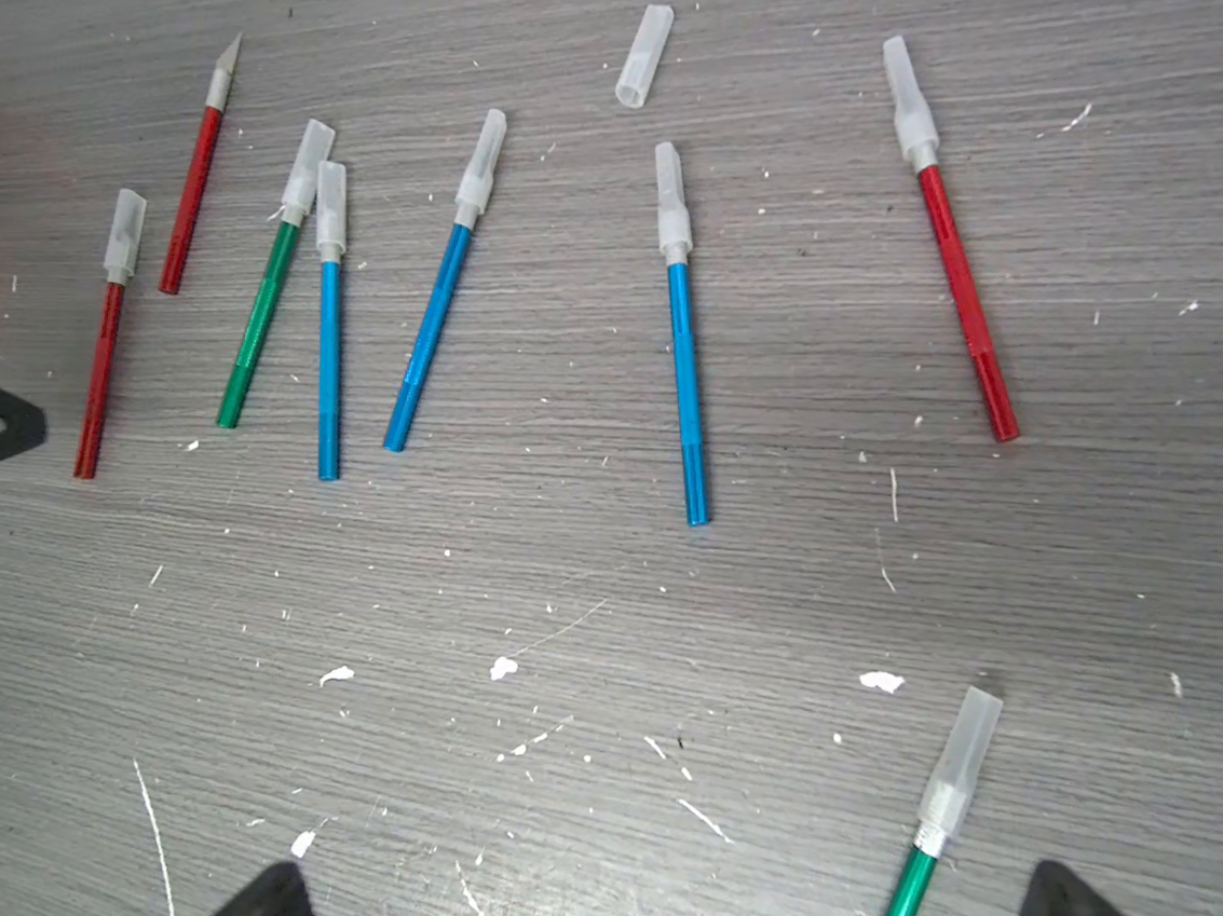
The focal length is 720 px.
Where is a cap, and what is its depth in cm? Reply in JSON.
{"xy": [646, 52], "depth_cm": 30.2}
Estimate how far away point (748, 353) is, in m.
0.269
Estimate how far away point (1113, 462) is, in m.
0.225
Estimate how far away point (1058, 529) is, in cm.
22.6
